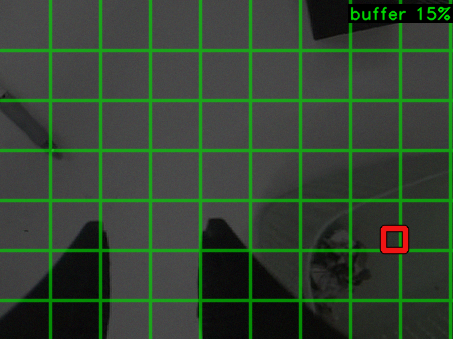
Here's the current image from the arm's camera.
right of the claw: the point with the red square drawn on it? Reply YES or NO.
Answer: YES
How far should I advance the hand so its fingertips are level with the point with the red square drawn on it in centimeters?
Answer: approximately 21.7 centimetres
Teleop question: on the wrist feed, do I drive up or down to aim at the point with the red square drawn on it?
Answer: down
